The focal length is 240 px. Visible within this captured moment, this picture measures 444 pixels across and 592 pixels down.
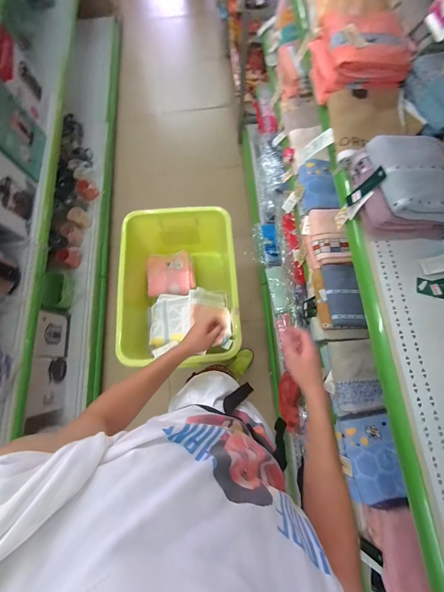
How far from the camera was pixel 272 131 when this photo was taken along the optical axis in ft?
4.82

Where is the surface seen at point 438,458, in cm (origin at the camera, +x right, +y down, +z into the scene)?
(38.6, 29.1, 43.3)

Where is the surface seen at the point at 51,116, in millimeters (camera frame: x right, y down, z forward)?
(-1053, -1109, 1500)

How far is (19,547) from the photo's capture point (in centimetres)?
14.2

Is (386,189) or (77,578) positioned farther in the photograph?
(386,189)

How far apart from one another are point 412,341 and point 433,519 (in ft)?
0.97

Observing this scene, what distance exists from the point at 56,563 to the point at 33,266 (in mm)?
1398

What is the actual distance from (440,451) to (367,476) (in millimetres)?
270

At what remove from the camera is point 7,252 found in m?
1.17

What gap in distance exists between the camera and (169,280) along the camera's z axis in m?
1.06

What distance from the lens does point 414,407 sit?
1.478 feet

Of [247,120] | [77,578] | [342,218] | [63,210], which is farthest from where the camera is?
[247,120]

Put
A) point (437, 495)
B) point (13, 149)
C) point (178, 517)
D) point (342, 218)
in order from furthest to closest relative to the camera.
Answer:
point (13, 149) > point (342, 218) > point (437, 495) > point (178, 517)

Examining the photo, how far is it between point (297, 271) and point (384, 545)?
0.88 meters

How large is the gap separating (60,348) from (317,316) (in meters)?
1.46

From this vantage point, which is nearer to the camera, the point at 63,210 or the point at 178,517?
the point at 178,517

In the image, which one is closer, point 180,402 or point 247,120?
point 180,402

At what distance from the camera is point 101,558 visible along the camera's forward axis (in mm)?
144

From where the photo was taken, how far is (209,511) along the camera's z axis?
8.13 inches

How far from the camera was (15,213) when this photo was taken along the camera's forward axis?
118.2cm

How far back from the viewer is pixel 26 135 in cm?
131.4

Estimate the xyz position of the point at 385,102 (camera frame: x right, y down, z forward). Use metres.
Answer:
(0.414, -0.490, 0.614)

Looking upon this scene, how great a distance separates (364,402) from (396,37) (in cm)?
93.1
